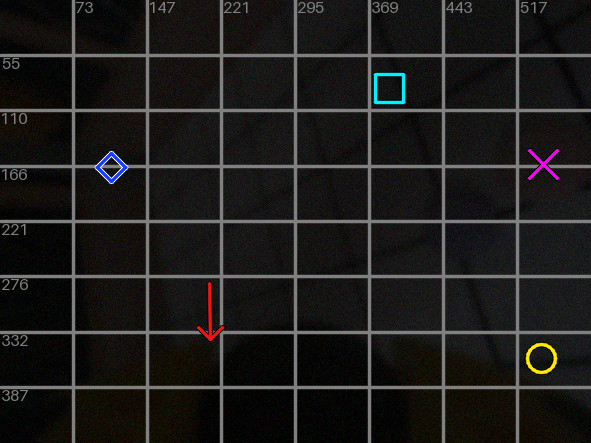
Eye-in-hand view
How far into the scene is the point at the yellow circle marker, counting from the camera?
23.5 centimeters
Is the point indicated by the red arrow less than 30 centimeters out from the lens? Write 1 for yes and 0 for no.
0
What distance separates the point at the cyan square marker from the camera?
31.3 centimeters
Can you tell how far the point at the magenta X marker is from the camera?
21.7 centimeters
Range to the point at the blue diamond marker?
69.3 centimeters
